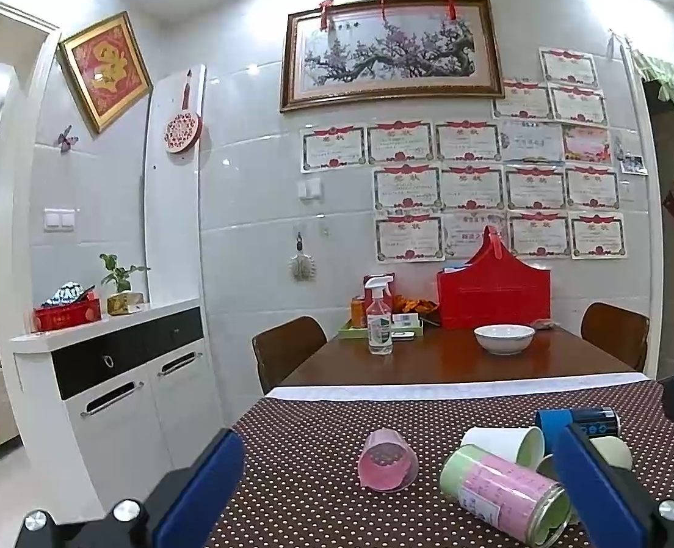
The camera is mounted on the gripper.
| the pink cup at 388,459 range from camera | 0.410 m |
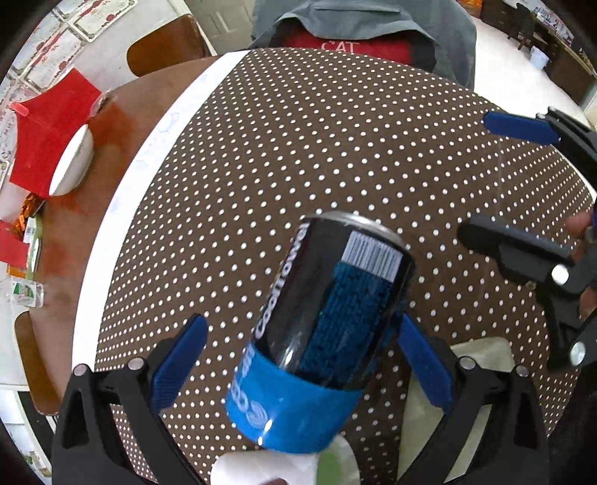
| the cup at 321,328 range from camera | 0.086 m |
